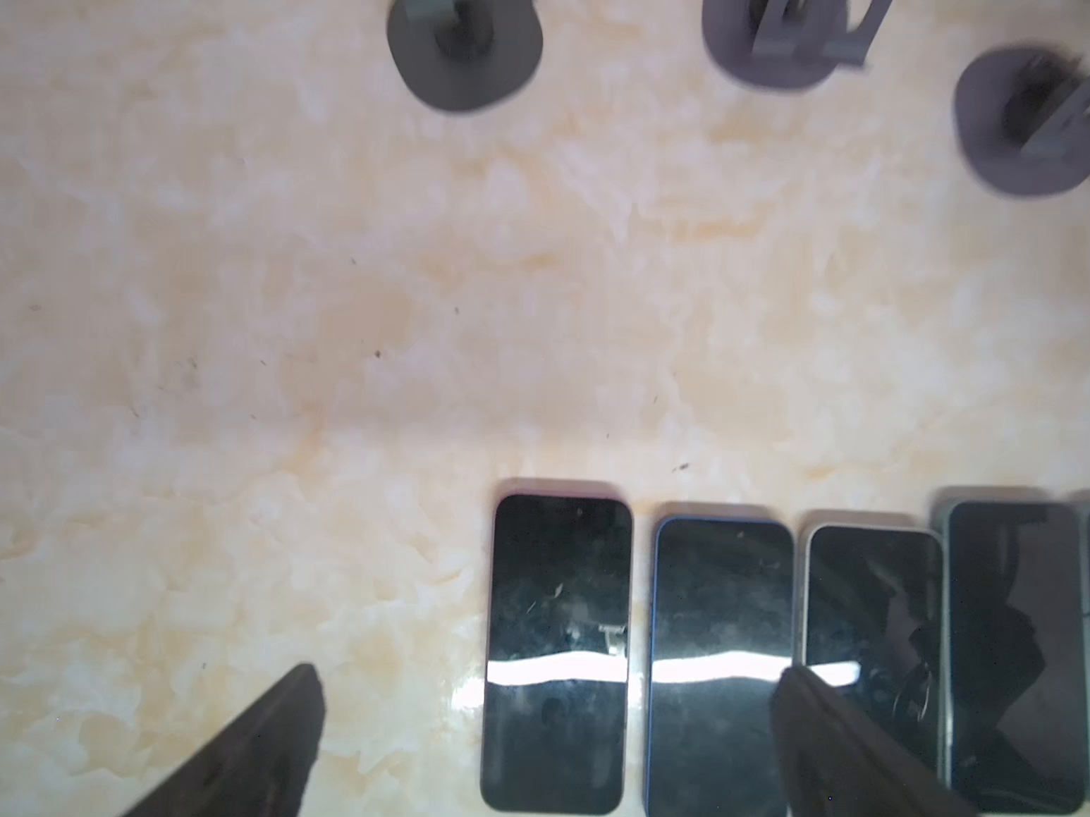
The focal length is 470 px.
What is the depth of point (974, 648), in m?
0.241
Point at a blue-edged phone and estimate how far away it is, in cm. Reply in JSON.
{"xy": [717, 674], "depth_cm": 24.0}
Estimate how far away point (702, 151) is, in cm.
26.2
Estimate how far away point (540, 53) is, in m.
0.263
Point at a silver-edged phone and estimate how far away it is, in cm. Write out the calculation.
Position in the image: (872, 607)
Edges: (802, 645), (939, 647)
Size in the image = √((939 - 802)² + (647 - 645)²) = 137 px
Real size ≈ 7.1 cm
Distance from the camera = focal length × real size / size in the image = 470 × 7.1 / 137 = 24.4 cm
